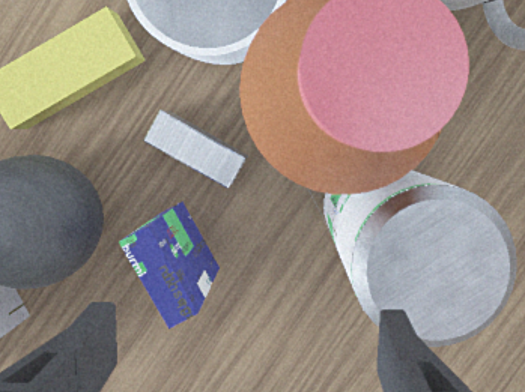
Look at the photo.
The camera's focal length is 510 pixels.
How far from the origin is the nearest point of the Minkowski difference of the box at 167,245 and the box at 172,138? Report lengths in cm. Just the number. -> 2.3
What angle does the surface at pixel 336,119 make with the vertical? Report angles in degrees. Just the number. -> 90
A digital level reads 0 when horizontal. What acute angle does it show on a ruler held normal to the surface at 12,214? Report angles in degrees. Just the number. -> 69
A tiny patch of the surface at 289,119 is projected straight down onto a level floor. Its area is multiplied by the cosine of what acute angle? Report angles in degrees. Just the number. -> 66
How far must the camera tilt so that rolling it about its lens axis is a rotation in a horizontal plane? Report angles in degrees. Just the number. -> 8
